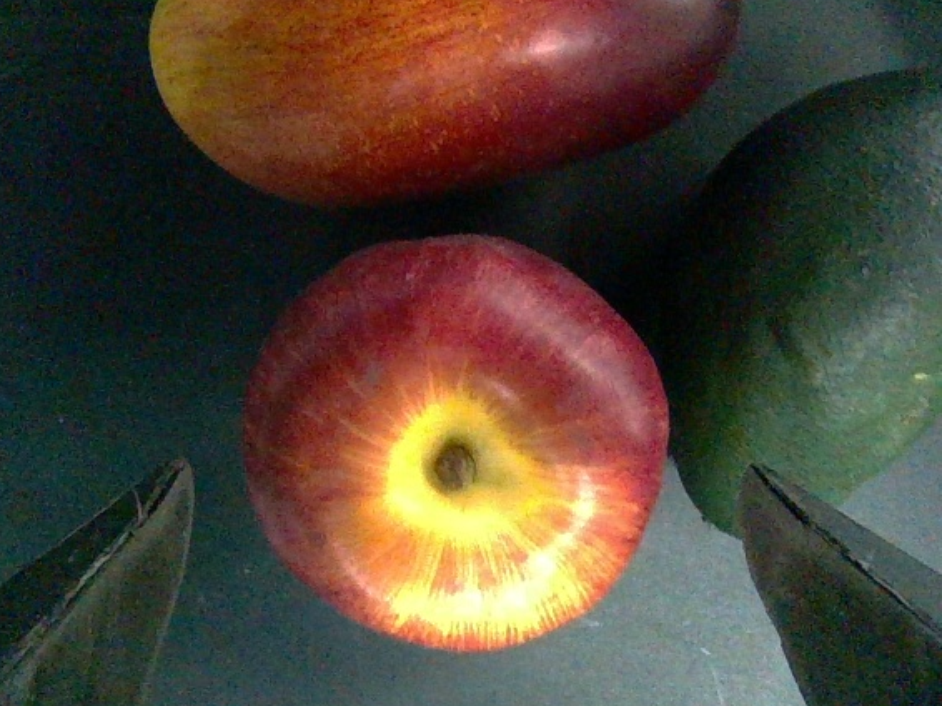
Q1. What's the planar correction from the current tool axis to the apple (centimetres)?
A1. left: 0.1 / up: 0.6

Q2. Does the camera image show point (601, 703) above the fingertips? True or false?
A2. False

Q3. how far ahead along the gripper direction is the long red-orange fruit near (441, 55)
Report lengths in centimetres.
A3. 4.3

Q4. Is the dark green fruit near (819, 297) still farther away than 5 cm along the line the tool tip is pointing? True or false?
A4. False

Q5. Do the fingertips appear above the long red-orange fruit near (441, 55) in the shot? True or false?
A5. False

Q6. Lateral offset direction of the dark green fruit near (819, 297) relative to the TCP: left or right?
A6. right

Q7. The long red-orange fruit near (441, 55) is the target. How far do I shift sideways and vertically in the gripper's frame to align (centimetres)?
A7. left: 0.3 / up: 5.5

